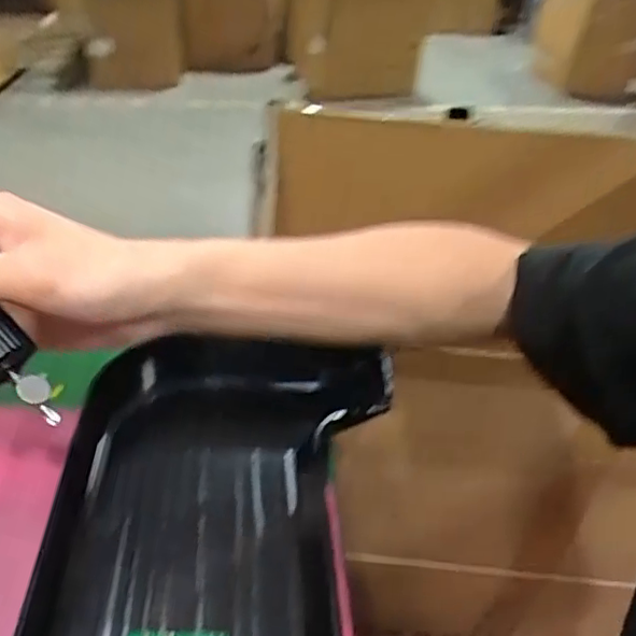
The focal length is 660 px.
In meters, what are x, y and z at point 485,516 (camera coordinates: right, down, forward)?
(0.154, 0.184, 0.613)

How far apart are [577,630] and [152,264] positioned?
2.174 feet

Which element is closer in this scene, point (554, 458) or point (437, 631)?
point (554, 458)

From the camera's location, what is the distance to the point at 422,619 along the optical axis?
27.47 inches

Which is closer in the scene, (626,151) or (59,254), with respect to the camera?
(59,254)

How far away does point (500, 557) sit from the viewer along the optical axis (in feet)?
2.135

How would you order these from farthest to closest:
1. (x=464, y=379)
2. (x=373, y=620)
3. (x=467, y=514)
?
(x=373, y=620) → (x=467, y=514) → (x=464, y=379)

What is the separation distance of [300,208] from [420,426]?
0.787 metres

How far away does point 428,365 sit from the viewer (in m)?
0.523

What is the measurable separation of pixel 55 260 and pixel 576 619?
68.7cm

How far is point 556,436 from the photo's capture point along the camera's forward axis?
564 millimetres

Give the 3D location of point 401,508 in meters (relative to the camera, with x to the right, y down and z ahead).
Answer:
(0.077, 0.177, 0.606)

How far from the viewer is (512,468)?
58.4cm

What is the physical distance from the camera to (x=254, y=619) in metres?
0.304

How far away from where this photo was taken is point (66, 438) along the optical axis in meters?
0.391

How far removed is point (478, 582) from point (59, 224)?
1.855 feet

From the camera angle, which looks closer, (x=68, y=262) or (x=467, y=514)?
(x=68, y=262)

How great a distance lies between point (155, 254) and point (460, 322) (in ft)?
0.587

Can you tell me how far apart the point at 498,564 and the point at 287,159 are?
2.302 ft

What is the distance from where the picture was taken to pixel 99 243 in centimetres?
29.7

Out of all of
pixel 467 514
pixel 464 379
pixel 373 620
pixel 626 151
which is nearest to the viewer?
pixel 464 379

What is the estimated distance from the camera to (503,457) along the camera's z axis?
22.70 inches

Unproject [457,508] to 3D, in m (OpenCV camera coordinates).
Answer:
(0.127, 0.176, 0.608)
